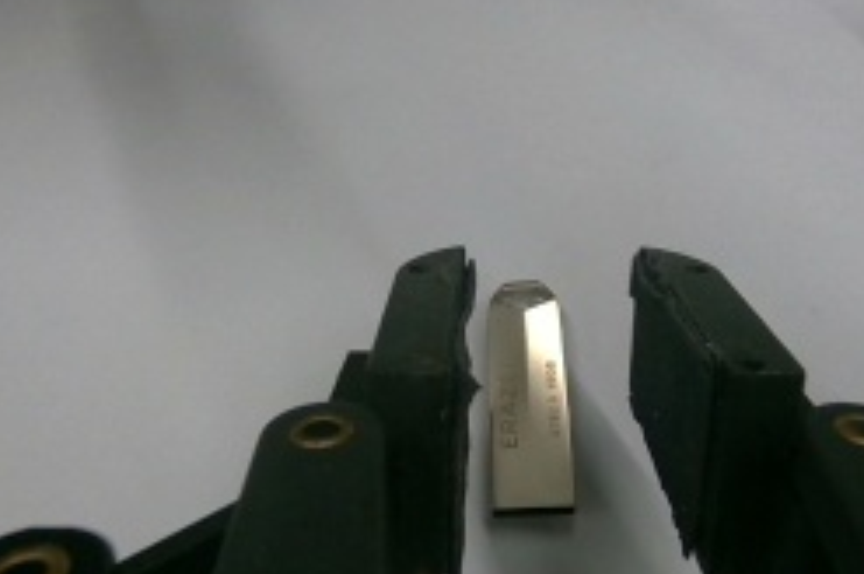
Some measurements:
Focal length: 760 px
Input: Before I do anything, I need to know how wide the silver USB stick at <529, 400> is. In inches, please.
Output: 0.5 in
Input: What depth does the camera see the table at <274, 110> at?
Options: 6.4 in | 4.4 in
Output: 6.4 in
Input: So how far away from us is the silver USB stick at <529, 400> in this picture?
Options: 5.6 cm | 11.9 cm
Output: 11.9 cm
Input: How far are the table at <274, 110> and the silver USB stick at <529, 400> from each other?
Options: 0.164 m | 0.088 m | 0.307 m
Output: 0.088 m
